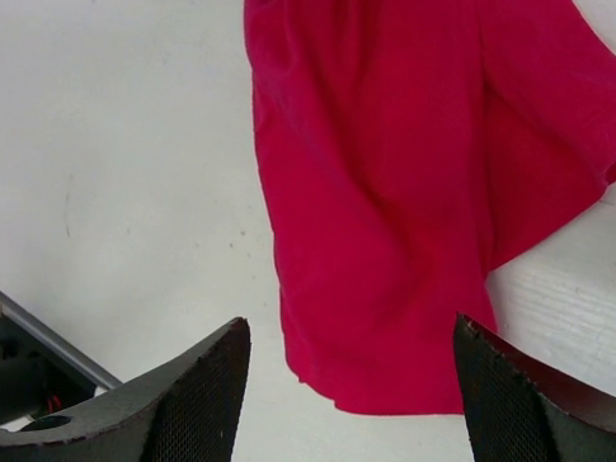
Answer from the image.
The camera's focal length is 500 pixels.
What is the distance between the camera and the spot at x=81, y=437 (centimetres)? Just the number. 6.4
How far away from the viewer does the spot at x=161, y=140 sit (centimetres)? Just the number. 40.1
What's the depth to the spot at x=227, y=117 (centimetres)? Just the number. 35.5
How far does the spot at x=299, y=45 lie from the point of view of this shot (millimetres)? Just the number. 253
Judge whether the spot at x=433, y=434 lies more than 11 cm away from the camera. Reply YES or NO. YES
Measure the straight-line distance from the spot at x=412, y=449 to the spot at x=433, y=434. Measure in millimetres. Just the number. 20
